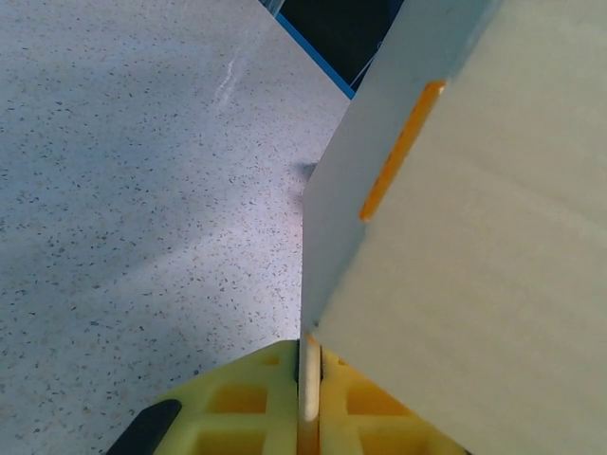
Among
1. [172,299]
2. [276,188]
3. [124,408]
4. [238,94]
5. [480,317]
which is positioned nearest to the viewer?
[480,317]

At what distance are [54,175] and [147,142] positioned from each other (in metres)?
0.09

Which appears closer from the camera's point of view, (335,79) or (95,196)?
(95,196)

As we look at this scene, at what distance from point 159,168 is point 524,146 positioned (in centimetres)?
34.0

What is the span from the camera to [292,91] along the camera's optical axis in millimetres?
588

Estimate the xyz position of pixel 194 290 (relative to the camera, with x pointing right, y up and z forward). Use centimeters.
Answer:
(-8.6, -5.0, 29.2)

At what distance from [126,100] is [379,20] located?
521 millimetres

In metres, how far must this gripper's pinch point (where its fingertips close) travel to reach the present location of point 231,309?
0.22

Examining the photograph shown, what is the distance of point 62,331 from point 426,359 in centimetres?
24.3

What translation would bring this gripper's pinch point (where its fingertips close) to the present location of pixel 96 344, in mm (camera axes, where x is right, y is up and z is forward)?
(-133, -40, 139)

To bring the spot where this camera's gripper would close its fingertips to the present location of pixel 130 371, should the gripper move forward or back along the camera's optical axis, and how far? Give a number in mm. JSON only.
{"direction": "forward", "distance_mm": 141}

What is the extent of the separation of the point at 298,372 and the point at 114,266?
0.780 ft

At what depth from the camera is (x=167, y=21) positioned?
50.0cm

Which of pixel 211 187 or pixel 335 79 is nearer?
pixel 211 187

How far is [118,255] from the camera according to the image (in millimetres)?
273

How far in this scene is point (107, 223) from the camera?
284mm

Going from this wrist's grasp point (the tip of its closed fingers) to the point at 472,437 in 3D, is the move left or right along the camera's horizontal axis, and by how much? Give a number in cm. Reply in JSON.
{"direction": "right", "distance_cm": 2.3}

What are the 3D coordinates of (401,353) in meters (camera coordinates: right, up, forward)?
(0.015, -0.019, 0.056)

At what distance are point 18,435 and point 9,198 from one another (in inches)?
6.05

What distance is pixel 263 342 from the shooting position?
0.30 metres

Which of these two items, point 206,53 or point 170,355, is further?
point 206,53

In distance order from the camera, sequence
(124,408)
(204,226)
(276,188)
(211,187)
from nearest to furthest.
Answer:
(124,408), (204,226), (211,187), (276,188)

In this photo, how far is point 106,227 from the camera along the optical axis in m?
0.28

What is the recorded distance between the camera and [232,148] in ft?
1.38

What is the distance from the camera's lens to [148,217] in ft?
1.00

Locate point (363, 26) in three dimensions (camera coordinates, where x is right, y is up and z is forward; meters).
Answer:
(0.116, 0.388, 0.707)

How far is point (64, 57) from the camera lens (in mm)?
357
